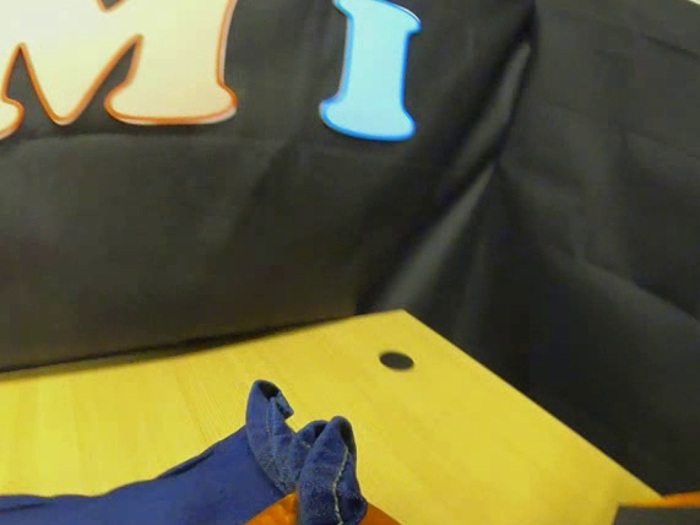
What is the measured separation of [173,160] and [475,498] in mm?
509

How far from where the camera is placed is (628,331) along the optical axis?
1.747 feet

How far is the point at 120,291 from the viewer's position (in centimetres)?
39.7

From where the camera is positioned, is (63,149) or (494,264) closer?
(63,149)

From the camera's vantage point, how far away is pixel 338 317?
2.033 ft

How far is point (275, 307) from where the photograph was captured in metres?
0.54

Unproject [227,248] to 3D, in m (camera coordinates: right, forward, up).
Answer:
(-0.148, 0.463, 0.023)

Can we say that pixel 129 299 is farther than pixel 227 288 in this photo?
No

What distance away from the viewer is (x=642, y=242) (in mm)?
521

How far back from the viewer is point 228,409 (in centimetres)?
38.7

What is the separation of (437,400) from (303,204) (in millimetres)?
333

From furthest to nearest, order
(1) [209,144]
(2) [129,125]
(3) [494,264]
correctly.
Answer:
1. (3) [494,264]
2. (1) [209,144]
3. (2) [129,125]

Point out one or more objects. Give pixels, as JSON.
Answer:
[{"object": "bunched cuffs", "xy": [315, 463]}]

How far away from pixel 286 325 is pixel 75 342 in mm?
305

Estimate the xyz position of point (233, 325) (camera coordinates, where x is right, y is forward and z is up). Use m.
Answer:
(-0.159, 0.510, -0.094)

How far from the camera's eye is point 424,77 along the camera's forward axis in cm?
53.6

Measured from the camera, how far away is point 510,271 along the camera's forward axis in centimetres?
68.8

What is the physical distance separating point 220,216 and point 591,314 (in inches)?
23.79
